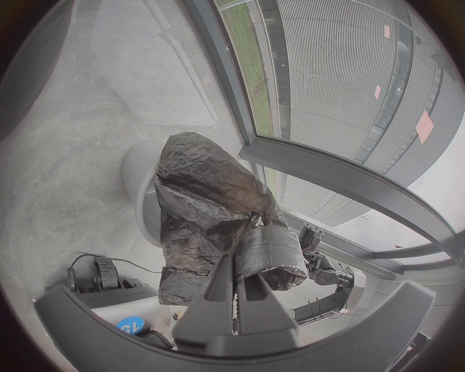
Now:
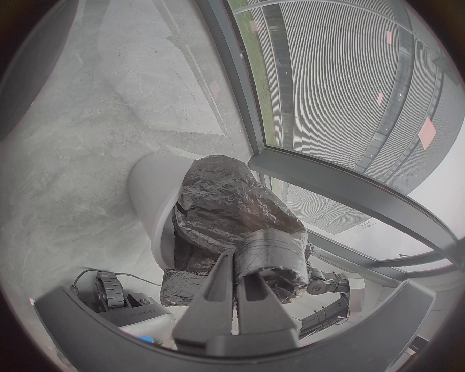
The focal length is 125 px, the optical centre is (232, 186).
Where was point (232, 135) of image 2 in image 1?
[221, 125]
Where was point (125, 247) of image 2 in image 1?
[120, 232]
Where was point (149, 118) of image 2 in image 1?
[139, 110]
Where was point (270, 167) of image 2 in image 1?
[263, 157]
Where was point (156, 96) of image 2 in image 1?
[146, 90]
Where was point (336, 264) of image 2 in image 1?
[333, 255]
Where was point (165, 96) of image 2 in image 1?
[154, 90]
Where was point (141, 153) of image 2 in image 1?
[133, 142]
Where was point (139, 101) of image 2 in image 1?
[130, 95]
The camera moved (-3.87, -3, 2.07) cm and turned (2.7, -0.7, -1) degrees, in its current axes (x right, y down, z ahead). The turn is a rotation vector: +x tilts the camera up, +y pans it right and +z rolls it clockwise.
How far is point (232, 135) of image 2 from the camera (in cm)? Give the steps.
In image 1: (221, 125)
Lens distortion: small
Corrected for the turn = (221, 125) rotated by (-2.7, 0.7, 1) degrees = (224, 132)
Parallax in x = 224 - 232 = -8 px, too small to triangulate
Depth by eye: about 53.1 cm
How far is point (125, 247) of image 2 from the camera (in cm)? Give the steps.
In image 1: (120, 232)
Lens distortion: too large to triangulate
Depth by eye: about 30.0 cm
